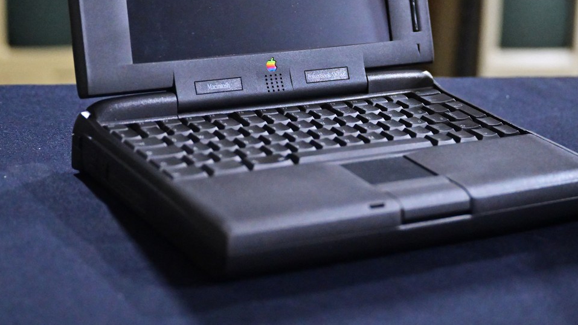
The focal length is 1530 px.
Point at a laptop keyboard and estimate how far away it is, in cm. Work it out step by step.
Position in the image: (308, 133)
Edges: (108, 130), (519, 130)
Size in pixels = 519 - 108 = 411 px
True size: about 30.6 cm
Depth = focal length * true size / size in pixels = 1530 * 30.6 / 411 = 113.9 cm
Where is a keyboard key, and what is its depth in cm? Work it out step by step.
Position in the image: (361, 150)
Edges: (292, 157), (429, 142)
Size in pixels = sqrt((429 - 292)^2 + (157 - 142)^2) = 138 px
True size: about 10.0 cm
Depth = focal length * true size / size in pixels = 1530 * 10.0 / 138 = 110.9 cm
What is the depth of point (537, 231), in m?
1.100
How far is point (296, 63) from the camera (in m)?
1.206
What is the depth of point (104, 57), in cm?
113.6
